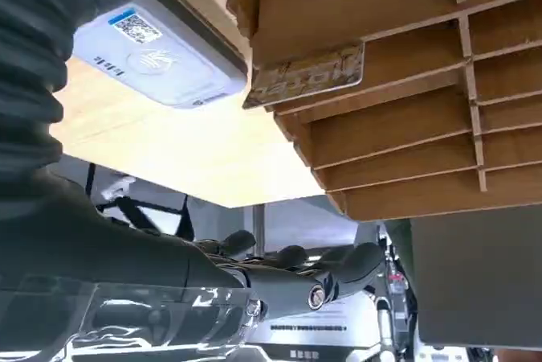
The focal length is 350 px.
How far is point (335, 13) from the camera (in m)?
0.17
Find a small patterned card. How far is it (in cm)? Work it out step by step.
Position in the image: (305, 76)
Edges: (251, 87), (364, 61)
Span in pixels = √((364 - 251)² + (87 - 61)²) = 116 px
Real span ≈ 5.3 cm
Depth = focal length · real span / span in pixels = 350 · 5.3 / 116 = 16.0 cm
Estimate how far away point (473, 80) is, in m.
0.17
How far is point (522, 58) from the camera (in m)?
0.17
